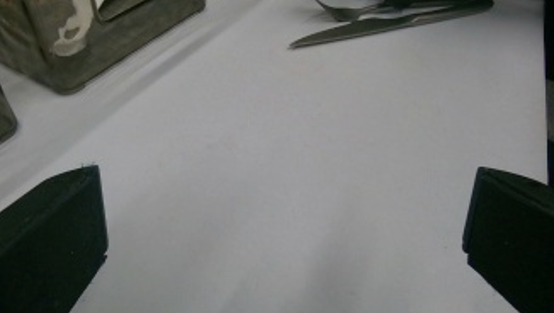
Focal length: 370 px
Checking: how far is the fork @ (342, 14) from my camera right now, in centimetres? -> approximately 32.5 centimetres
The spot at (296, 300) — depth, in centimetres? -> approximately 15.2 centimetres
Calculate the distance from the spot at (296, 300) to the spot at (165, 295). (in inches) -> approximately 2.1 inches
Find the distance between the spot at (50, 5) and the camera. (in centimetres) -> approximately 17.8 centimetres
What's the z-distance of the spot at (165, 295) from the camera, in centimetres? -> approximately 14.6 centimetres
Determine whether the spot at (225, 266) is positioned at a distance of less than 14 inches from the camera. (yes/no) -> yes
